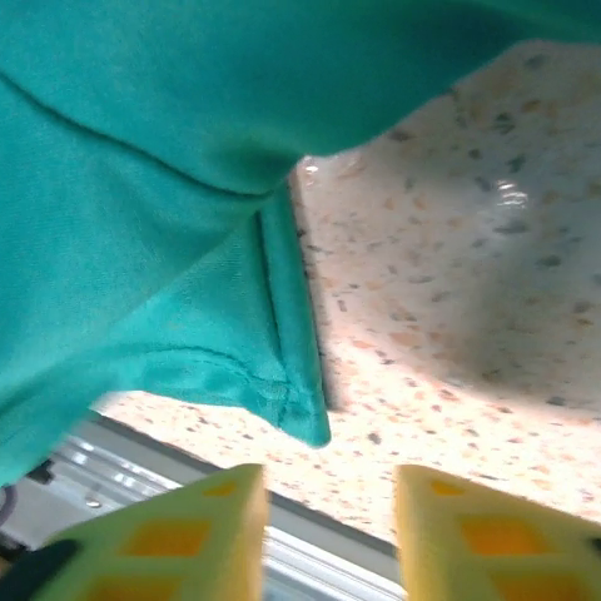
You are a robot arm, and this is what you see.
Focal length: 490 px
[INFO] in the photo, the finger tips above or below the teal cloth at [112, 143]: Below.
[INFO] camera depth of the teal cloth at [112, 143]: 80 millimetres.
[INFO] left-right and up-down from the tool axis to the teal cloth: 36 millimetres left, 61 millimetres up.
